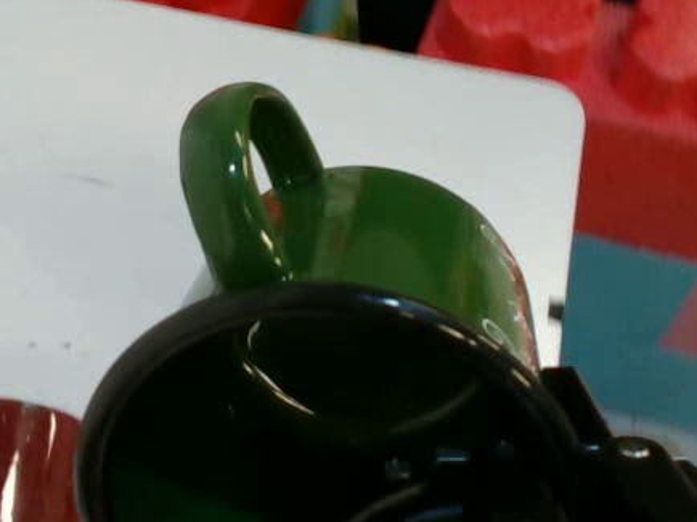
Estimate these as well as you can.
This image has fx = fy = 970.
the spot at pixel (177,84) or the spot at pixel (103,262) nearer to camera Answer: spot at pixel (103,262)
Estimate how far from the lens the spot at pixel (188,220) is. (in mm) Answer: 602
I want to know how far the spot at pixel (47,386) is from the camera. (in mm) Answer: 529
Estimate the camera's range to the spot at pixel (40,198). (in mm) Answer: 606
What distance separates the spot at pixel (357,119) from the spot at pixel (188,220)? (in mm) Answer: 141
From the spot at pixel (47,386), how far is the spot at pixel (636,285)? (in mm) Answer: 618
Give me the depth of the spot at pixel (357,119). (in mm) Answer: 663
From the camera, how far is the spot at pixel (636,285)? (in mm) Answer: 955
